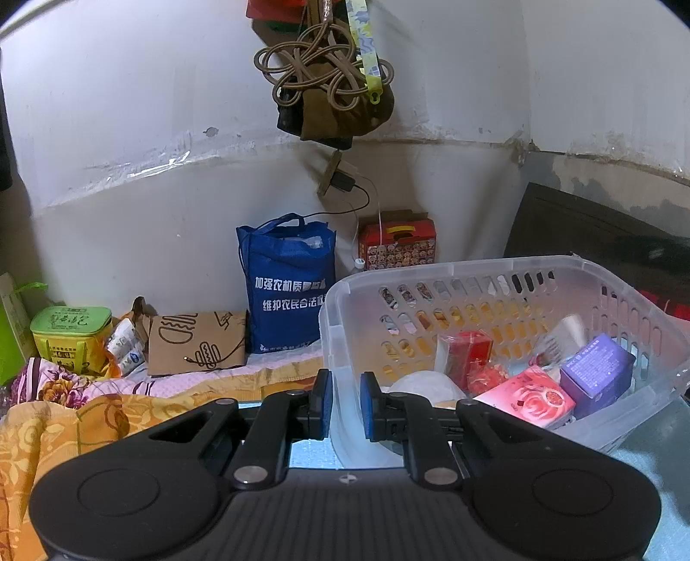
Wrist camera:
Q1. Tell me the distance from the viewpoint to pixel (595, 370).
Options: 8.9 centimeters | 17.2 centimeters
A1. 17.2 centimeters

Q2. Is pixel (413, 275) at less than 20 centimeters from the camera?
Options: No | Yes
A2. No

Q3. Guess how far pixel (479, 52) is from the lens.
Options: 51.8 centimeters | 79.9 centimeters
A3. 79.9 centimeters

